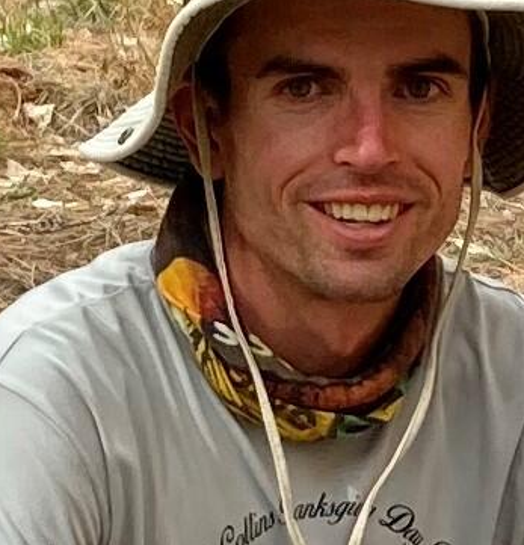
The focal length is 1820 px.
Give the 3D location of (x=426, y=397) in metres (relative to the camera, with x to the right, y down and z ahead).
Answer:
(0.17, 0.13, 1.92)

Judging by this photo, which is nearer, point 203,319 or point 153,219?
point 203,319

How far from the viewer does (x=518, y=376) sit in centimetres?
204

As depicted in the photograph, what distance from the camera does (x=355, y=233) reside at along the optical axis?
1.85 metres

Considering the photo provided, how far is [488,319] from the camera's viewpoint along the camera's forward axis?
2095mm

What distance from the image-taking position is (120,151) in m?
1.97

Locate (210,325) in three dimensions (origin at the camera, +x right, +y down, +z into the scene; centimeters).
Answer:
(-5, 5, 188)

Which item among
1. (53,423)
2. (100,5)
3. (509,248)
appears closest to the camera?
(53,423)

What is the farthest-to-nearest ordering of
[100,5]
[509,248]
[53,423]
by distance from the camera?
[100,5] → [509,248] → [53,423]

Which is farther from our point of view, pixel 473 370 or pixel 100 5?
pixel 100 5

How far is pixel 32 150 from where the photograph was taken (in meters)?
5.56

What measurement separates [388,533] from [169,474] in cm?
26

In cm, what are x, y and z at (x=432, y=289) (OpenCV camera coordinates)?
(19, 2, 203)

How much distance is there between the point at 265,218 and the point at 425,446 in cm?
31

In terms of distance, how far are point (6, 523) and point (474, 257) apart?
315cm

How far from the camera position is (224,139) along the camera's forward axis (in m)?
1.96

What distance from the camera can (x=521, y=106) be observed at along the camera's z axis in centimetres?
213

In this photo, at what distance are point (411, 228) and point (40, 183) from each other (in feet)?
11.6

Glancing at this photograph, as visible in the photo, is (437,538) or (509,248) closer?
(437,538)

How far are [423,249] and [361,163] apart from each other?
0.13 meters

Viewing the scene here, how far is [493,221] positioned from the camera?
5037 mm

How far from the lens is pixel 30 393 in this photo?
180 cm

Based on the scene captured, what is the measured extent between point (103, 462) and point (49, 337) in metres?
0.15
